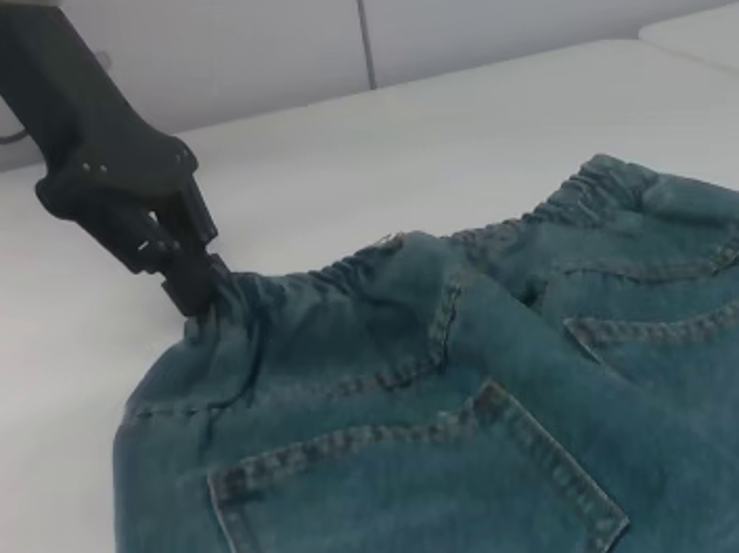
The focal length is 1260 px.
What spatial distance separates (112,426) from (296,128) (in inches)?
14.97

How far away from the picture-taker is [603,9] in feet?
3.133

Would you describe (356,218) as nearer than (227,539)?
No

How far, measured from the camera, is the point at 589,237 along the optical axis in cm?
59.4

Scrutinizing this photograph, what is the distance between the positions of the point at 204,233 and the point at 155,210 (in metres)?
0.025

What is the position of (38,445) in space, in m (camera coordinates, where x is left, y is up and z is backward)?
(0.132, -0.068, -0.516)

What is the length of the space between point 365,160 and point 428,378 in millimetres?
295

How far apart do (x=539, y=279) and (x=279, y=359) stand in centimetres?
12.0

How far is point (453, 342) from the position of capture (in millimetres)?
516

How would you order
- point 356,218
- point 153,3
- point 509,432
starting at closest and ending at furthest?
1. point 509,432
2. point 356,218
3. point 153,3

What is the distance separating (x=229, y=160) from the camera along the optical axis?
0.819 m

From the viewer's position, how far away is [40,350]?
0.597m

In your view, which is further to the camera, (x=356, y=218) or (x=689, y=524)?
(x=356, y=218)

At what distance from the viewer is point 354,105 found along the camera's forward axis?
2.936ft

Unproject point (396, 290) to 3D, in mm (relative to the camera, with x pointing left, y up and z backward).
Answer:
(-12, -6, -550)

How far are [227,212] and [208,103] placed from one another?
0.624 ft

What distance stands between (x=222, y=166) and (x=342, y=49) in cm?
15.4

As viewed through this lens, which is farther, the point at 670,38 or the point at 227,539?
the point at 670,38

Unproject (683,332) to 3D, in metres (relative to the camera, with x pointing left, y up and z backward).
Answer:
(-0.128, -0.022, -0.508)

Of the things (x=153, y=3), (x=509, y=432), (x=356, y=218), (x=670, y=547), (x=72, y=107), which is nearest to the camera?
(x=670, y=547)

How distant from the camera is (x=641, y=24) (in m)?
0.969

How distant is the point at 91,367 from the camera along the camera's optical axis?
573mm

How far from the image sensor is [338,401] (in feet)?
1.648
